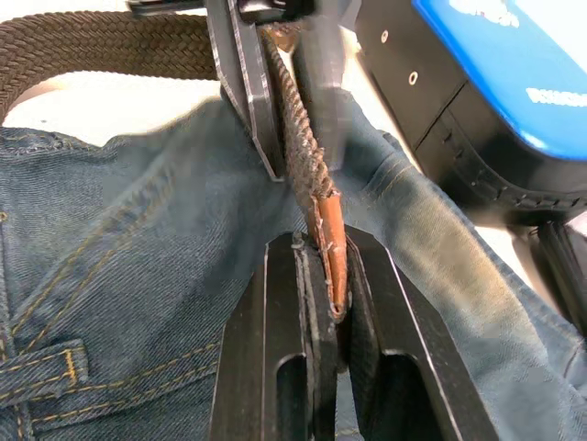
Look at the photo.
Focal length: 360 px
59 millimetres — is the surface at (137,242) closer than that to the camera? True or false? false
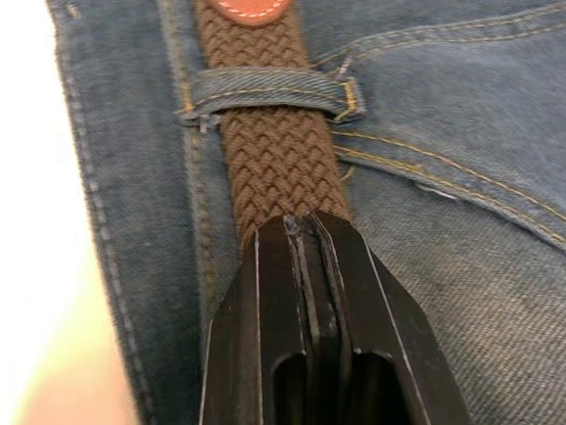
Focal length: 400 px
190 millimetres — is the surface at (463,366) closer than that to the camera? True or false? true
